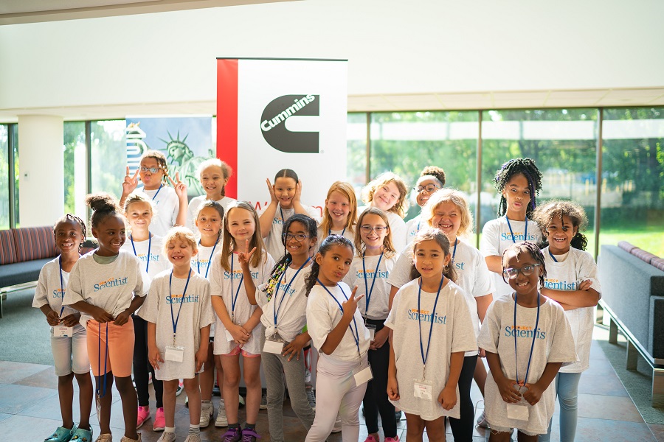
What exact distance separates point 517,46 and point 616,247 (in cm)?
260

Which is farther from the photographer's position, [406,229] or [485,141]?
[485,141]

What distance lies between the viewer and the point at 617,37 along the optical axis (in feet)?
19.5

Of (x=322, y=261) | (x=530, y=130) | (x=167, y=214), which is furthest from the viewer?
(x=530, y=130)

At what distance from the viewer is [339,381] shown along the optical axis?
2.64 metres

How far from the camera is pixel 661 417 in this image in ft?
12.0

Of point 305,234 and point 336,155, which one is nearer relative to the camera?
point 305,234

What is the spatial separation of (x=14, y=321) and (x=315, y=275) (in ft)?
17.0

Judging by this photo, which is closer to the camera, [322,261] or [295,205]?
[322,261]

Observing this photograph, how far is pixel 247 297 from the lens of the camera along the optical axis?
10.1ft

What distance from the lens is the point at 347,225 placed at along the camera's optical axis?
331 centimetres

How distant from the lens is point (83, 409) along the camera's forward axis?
3.17 metres

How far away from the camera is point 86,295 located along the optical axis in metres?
2.97

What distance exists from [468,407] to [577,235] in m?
1.16

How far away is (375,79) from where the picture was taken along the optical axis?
662 cm

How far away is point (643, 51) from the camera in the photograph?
5902 millimetres

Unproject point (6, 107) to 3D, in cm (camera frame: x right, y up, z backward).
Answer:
(-540, 188, -859)

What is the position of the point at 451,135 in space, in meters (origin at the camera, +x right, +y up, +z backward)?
(1.92, 1.38, -8.34)

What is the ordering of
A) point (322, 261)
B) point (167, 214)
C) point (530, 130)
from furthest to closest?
point (530, 130), point (167, 214), point (322, 261)

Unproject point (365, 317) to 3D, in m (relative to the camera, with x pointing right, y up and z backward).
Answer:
(0.20, -0.57, -3.02)

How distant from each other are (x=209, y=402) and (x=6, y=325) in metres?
3.97

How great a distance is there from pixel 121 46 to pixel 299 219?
19.8ft

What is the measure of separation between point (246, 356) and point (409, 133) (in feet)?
20.3
